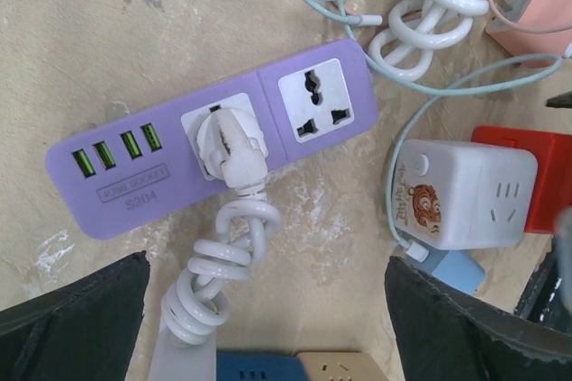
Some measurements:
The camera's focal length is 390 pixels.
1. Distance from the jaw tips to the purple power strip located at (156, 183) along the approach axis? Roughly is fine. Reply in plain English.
Moving straight along its axis, the tool tip reaches the level of the purple power strip located at (156, 183) after 5 cm.
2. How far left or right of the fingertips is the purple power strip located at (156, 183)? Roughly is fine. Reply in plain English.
The left/right gap between the gripper fingers and the purple power strip located at (156, 183) measures 5 cm left.
